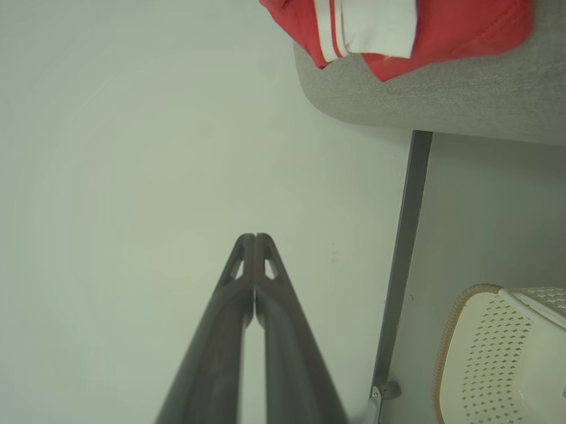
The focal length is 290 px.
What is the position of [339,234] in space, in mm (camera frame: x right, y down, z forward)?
(134, 54, 685)

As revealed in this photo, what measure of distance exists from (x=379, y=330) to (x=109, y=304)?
0.71m

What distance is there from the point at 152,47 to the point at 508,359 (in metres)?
0.78

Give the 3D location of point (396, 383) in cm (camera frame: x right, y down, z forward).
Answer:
(34.5, 51.8, 84.5)

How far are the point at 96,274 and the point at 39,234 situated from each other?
128mm

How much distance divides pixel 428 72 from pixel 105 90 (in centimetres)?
49.5

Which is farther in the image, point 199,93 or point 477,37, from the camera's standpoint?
point 199,93

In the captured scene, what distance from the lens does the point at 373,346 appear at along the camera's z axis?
845 millimetres

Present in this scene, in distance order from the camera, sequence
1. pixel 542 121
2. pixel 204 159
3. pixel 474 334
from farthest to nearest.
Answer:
pixel 204 159 > pixel 474 334 > pixel 542 121

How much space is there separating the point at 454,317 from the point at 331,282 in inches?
13.08

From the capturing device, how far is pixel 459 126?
0.747ft

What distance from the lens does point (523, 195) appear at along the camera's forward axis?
1.527 ft

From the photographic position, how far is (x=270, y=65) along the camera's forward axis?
528 mm

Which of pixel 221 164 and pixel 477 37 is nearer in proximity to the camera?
pixel 477 37

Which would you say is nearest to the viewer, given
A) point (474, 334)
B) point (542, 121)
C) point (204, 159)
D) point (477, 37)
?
point (477, 37)

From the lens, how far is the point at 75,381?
65.7 cm

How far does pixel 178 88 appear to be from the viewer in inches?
20.02

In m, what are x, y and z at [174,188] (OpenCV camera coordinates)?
(-0.212, -0.047, 0.566)

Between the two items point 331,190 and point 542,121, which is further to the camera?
point 331,190

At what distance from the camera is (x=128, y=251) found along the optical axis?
586 mm

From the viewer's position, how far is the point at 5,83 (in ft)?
1.44

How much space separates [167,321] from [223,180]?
1.215 ft

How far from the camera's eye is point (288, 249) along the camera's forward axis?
26.28 inches
